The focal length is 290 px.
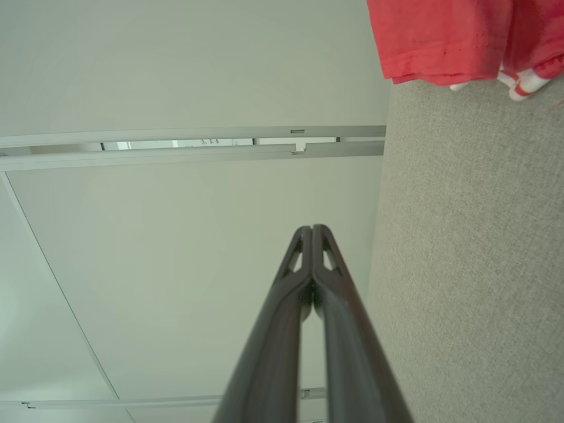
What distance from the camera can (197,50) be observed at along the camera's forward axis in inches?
25.32

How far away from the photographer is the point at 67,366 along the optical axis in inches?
40.72

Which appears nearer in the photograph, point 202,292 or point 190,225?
point 190,225

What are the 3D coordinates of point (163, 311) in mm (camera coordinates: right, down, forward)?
(-379, 320, 952)

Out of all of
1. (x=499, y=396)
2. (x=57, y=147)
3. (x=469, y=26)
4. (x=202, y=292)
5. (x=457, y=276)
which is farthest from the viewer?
(x=202, y=292)

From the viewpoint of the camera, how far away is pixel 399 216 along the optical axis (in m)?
0.339

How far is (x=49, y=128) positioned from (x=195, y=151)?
33.1 cm

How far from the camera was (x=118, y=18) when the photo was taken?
600mm

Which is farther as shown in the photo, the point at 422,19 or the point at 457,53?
the point at 422,19

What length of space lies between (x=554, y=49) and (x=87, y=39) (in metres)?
0.785

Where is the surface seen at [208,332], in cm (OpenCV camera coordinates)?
(-24.6, 41.0, 100.0)

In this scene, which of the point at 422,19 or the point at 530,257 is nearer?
the point at 530,257

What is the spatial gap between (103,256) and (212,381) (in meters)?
0.627

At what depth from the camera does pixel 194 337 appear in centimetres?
100.8

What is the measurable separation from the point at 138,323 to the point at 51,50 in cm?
78.9

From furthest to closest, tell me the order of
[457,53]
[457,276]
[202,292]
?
[202,292]
[457,276]
[457,53]

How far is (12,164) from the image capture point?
0.710 meters

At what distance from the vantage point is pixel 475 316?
19.7cm

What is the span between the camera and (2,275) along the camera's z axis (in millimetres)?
852

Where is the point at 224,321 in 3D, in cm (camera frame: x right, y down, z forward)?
(-18.9, 36.5, 97.8)

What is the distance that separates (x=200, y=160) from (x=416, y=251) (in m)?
0.588

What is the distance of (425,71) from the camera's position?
0.195 meters

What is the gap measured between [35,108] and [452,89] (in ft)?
2.728
